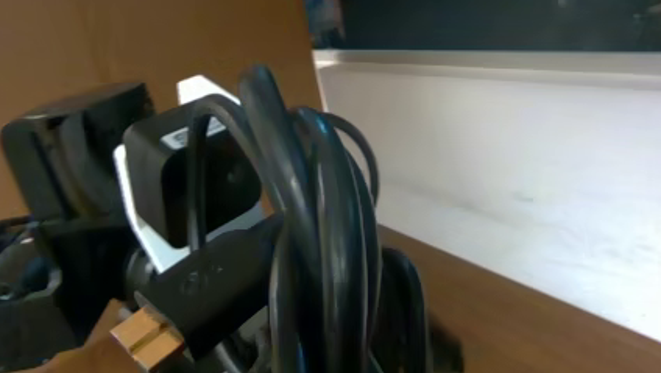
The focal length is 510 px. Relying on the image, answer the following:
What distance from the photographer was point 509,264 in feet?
2.902

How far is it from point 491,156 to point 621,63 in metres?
0.246

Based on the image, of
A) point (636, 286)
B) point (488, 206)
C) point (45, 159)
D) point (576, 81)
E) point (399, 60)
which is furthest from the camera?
point (399, 60)

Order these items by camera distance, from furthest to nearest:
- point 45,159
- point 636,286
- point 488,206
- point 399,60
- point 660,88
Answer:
point 399,60 → point 488,206 → point 636,286 → point 660,88 → point 45,159

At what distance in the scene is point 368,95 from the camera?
3.351 feet

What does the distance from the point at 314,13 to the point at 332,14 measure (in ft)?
0.170

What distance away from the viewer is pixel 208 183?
0.605 ft

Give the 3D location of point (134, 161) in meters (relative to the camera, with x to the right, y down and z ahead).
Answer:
(-0.070, -0.009, 0.180)

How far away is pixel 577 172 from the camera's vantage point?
2.311 ft

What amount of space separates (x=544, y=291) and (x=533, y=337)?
0.108 metres

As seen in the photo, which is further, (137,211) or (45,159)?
(45,159)

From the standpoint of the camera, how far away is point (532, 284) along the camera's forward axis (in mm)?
858

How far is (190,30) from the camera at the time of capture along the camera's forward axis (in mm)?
915

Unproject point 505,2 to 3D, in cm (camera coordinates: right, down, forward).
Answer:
(27.0, -28.4, 77.7)

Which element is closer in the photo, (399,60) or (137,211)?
(137,211)

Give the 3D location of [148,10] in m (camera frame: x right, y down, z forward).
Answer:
(-0.311, -0.302, 0.863)

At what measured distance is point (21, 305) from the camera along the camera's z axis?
0.796 ft

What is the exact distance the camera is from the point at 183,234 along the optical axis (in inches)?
7.61

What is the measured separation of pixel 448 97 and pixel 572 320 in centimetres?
40.2

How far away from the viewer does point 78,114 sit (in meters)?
0.223

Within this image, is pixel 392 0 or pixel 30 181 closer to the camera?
pixel 30 181

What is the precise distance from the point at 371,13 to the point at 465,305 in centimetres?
60.2

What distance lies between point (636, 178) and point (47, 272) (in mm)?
659
